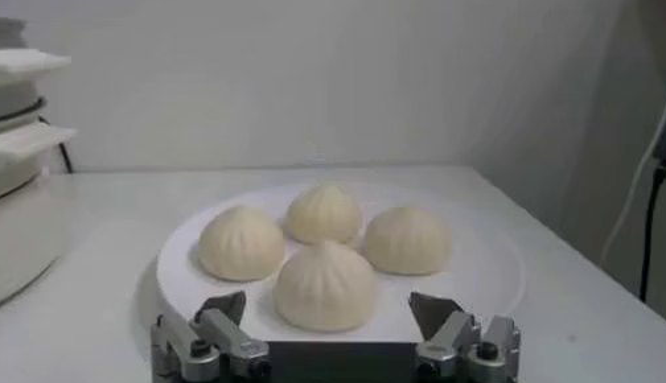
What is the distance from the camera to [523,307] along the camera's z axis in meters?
0.386

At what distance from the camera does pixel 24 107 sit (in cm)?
35.3

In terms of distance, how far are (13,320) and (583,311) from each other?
0.480 meters

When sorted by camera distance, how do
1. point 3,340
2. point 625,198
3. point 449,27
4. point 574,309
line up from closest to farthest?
1. point 3,340
2. point 574,309
3. point 449,27
4. point 625,198

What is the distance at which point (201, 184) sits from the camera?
0.630 m

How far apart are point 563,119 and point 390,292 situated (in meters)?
0.477

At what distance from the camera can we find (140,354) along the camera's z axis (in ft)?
1.001

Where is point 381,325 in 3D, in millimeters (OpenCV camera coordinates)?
(36, 102, 329)

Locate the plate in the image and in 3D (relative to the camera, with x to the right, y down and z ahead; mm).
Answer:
(394, 314), at (48, 97, 341)

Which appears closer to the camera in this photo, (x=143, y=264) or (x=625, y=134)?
(x=143, y=264)

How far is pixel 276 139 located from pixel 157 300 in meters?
0.344

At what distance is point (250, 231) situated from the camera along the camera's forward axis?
0.370 m

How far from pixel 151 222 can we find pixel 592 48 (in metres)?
0.650

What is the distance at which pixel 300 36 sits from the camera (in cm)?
60.0

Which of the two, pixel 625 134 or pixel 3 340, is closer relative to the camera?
pixel 3 340

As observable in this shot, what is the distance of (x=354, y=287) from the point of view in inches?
12.49

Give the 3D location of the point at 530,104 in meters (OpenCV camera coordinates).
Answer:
(0.295, -0.129, 0.666)

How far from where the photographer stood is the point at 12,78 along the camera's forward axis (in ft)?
0.980
